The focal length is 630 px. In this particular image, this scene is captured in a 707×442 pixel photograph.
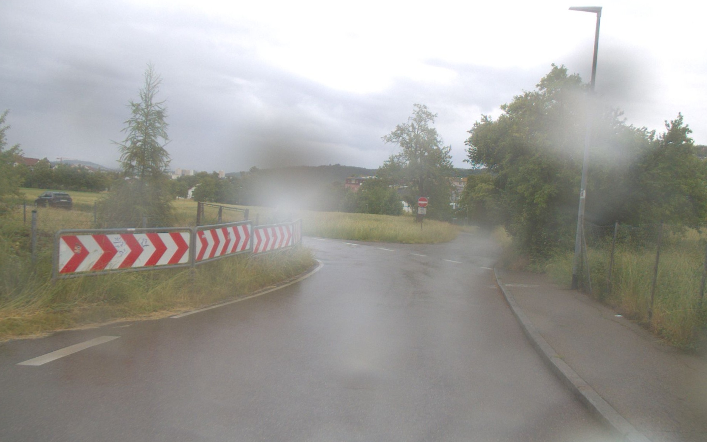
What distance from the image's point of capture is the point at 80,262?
8963mm

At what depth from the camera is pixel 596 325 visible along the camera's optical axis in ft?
29.6

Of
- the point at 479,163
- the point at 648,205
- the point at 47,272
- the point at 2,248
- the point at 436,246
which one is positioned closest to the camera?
the point at 47,272

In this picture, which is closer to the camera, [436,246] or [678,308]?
[678,308]

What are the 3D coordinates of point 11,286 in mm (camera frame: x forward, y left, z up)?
(8938, 4833, -881)

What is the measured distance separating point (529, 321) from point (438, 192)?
1949 inches

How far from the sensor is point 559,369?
650 centimetres

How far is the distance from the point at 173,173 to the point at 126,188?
1.78 metres

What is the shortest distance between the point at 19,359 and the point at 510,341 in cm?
668

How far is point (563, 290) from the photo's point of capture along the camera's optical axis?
1429 cm

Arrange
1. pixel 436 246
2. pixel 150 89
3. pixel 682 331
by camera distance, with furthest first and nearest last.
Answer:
pixel 436 246, pixel 150 89, pixel 682 331

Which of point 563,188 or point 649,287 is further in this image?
point 563,188

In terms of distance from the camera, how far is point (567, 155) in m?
21.8

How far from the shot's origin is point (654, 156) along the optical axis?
19066 mm

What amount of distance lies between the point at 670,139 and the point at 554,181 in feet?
11.8

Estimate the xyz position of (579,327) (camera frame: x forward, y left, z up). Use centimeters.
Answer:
(880, -319, -143)

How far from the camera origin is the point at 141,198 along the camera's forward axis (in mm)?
22634

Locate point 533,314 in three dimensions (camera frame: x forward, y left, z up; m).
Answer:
(10.05, -2.90, -1.43)

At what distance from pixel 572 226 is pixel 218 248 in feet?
41.8

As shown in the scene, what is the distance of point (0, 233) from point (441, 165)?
47.2m

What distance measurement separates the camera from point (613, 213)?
829 inches

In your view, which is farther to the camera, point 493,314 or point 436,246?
point 436,246

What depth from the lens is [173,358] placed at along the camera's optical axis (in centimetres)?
665
